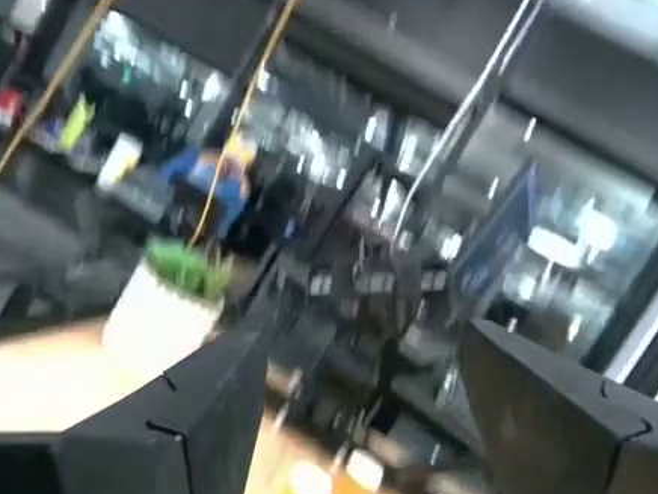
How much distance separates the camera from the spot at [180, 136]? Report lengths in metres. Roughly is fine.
Around 2.8 m
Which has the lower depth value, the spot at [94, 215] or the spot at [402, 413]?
The spot at [402, 413]
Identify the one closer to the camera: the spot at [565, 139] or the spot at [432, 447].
The spot at [432, 447]
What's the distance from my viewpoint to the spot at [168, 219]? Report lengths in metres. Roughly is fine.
Around 2.0 m
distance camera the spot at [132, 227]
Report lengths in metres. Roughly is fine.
Around 2.0 m
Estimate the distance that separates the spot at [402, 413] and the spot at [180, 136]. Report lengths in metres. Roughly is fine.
Around 2.2 m
